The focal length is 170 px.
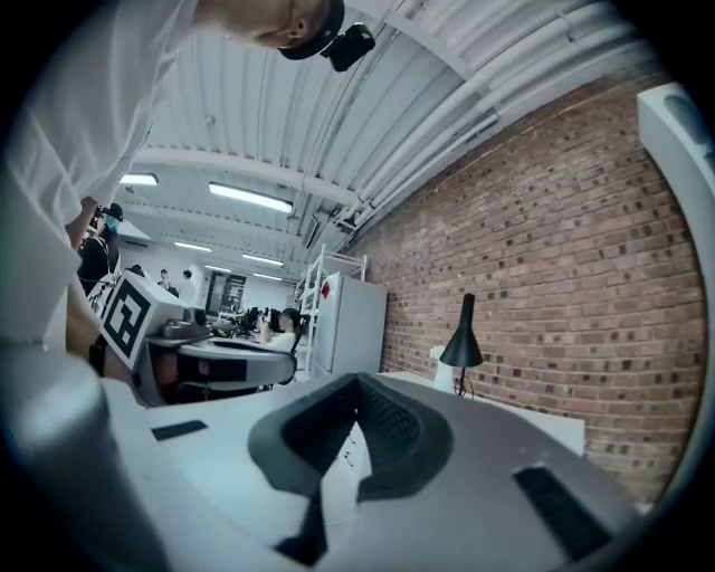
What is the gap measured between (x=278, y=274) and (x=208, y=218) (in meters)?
2.599

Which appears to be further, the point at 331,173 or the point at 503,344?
the point at 331,173

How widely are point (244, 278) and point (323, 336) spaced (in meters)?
5.022

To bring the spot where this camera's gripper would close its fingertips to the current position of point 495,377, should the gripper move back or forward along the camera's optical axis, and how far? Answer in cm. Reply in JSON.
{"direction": "forward", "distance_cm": 59.6}

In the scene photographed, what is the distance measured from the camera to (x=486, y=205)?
93.0 cm

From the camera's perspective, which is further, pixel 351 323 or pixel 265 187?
pixel 265 187

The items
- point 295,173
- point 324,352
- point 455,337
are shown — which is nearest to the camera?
point 455,337

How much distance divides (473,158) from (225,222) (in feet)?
14.581

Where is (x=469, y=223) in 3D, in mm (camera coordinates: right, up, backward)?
(796, 442, -1042)

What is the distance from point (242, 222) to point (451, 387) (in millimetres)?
4341

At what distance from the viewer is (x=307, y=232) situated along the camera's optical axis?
120.29 inches

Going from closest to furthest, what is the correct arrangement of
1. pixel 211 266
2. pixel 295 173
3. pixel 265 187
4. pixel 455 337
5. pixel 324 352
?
1. pixel 455 337
2. pixel 324 352
3. pixel 295 173
4. pixel 265 187
5. pixel 211 266

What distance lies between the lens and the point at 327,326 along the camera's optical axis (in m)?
1.453

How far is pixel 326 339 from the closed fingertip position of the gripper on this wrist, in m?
1.405

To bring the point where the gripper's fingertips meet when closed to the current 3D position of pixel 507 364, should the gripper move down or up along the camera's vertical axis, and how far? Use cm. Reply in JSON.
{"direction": "down", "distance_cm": 36.1}

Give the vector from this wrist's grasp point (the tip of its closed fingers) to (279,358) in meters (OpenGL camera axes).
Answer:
(-0.066, -0.014, -0.035)

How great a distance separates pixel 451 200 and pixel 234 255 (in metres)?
5.892

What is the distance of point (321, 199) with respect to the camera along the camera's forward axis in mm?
2496

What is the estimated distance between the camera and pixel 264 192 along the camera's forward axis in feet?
7.633

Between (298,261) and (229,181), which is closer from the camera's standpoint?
(229,181)

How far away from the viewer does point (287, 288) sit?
18.086ft

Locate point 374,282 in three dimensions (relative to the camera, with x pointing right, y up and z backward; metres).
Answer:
(0.205, 0.045, -2.093)

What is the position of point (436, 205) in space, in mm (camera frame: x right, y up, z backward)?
(705, 732, -1367)

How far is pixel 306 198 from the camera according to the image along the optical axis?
2477 millimetres

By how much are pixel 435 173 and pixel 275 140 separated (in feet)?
5.877

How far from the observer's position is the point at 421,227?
58.92 inches

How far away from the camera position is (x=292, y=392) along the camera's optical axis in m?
0.077
